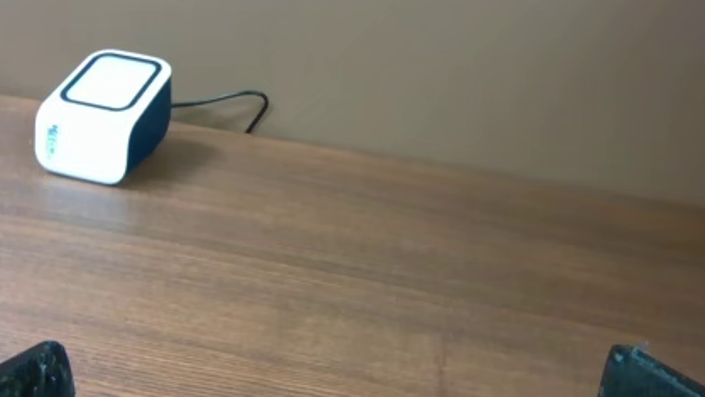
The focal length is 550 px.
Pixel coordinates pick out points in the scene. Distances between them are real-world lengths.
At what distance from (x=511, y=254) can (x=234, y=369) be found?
27.4 centimetres

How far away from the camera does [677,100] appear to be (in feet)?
1.969

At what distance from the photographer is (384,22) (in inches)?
22.61

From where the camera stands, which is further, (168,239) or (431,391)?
(168,239)

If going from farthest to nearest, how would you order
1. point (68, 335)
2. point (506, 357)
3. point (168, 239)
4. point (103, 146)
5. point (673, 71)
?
point (673, 71) > point (103, 146) > point (168, 239) > point (506, 357) > point (68, 335)

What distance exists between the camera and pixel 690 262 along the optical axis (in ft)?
1.750

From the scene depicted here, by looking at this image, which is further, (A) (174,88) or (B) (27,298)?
(A) (174,88)

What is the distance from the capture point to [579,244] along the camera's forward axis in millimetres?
530

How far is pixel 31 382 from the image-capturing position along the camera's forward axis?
83mm

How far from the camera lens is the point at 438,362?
1.184 feet

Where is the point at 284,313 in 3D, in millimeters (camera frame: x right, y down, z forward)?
(-46, 78, 378)

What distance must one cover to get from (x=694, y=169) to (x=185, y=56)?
0.595m

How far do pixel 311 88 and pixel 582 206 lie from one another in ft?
1.065

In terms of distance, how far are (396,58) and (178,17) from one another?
0.242 m

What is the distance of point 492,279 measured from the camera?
455 mm

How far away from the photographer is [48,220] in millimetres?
424

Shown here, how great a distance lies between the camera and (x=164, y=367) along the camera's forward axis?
12.59 inches

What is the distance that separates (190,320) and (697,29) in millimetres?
565

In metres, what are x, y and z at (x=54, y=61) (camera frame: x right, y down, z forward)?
(-0.344, -0.158, 0.613)

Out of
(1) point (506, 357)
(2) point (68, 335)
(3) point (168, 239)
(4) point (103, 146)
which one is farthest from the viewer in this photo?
(4) point (103, 146)

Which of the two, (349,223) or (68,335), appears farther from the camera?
(349,223)

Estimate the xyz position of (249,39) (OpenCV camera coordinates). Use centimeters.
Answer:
(-11.3, -17.5, 59.0)

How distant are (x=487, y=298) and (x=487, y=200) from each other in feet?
0.562
